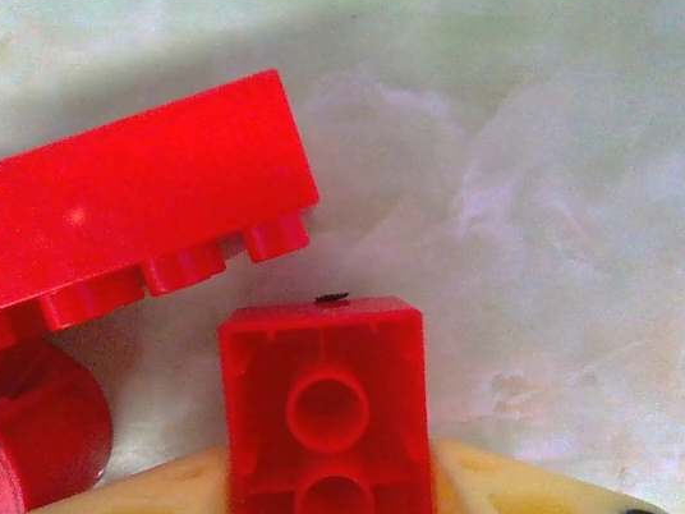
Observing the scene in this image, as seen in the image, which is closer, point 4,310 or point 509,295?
point 4,310

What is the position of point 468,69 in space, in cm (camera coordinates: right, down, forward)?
(2.5, -3.7, 10.0)

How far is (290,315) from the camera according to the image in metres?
0.08

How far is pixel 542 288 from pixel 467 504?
5.2 cm

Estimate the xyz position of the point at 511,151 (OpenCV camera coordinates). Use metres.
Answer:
(0.034, -0.021, 0.102)

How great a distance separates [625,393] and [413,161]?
0.07 metres

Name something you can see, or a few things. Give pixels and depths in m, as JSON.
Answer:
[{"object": "long red brick", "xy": [101, 237], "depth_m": 0.066}]

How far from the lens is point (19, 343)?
0.09m

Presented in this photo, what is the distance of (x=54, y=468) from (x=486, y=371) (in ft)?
0.27

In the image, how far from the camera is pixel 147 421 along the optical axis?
0.322 feet

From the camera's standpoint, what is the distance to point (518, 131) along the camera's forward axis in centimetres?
10.2

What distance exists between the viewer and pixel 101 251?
67 mm

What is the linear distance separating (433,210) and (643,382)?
0.191 feet

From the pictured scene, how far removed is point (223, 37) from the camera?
0.316ft

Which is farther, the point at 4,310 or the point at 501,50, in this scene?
the point at 501,50

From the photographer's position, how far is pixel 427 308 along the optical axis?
10.2 centimetres

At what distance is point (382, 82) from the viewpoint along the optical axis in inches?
3.91

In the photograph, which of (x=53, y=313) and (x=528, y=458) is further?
(x=528, y=458)
